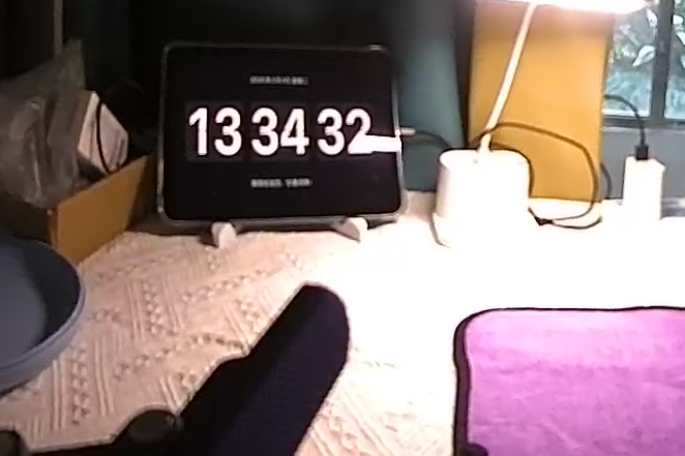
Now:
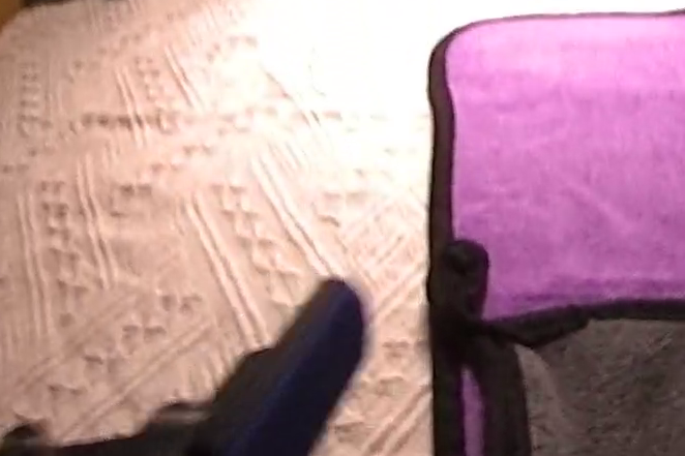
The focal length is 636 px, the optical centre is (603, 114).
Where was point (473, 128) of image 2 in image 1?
[483, 383]
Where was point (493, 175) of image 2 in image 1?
[494, 412]
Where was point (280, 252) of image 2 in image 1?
[360, 442]
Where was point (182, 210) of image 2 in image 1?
hidden
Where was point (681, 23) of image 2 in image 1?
[631, 317]
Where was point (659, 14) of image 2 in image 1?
[616, 310]
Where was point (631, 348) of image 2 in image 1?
out of view
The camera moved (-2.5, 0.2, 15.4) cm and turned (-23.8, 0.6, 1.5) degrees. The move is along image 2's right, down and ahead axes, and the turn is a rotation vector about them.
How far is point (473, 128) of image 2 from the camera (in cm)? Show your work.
Same point in image 1: (483, 383)
Lens distortion: too large to triangulate
Depth by eye: about 25.4 cm
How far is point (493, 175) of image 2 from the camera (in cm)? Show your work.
Same point in image 1: (494, 412)
Lens distortion: too large to triangulate
Depth by eye: about 23.2 cm
